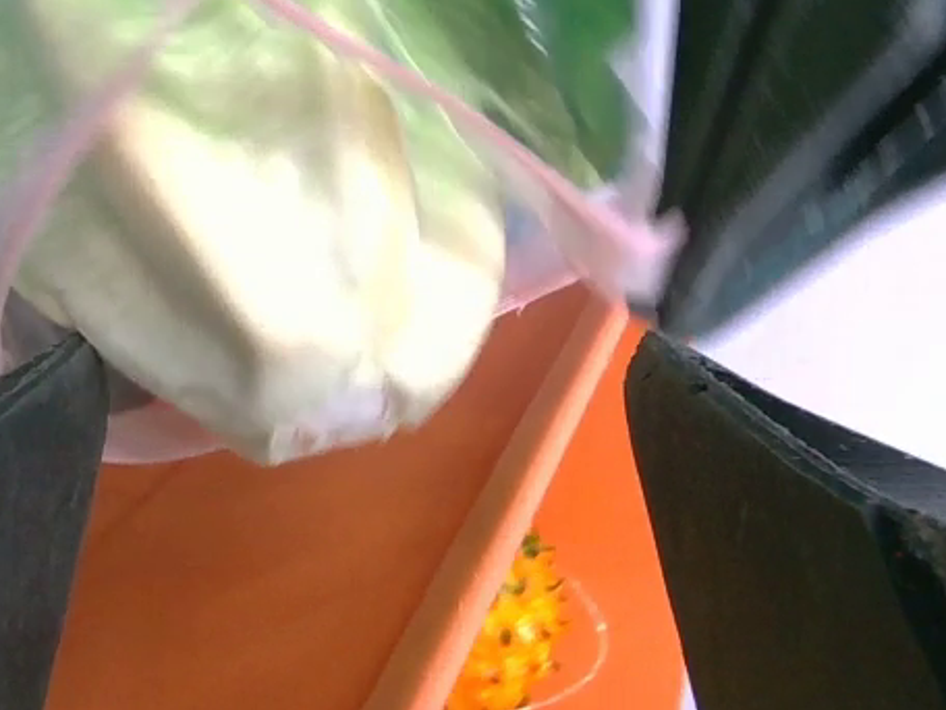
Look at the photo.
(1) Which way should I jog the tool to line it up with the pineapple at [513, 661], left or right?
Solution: right
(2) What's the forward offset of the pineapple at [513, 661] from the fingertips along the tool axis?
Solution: around 2.2 centimetres
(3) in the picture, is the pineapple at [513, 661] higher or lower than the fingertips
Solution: lower
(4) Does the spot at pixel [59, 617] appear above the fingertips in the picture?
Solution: no
